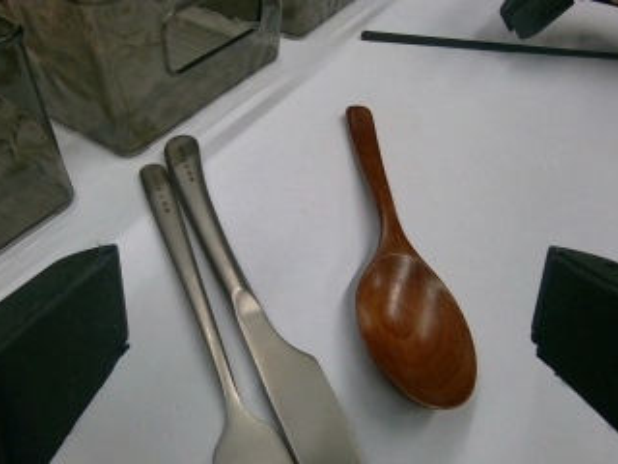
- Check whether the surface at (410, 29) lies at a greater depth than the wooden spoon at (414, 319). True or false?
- True.
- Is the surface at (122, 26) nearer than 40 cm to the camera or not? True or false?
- True.
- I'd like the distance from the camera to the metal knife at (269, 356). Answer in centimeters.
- 15.1 cm.
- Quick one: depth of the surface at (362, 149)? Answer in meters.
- 0.233 m.
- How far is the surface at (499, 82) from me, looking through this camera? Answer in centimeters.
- 32.1 cm.
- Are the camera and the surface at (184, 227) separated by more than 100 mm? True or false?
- True.
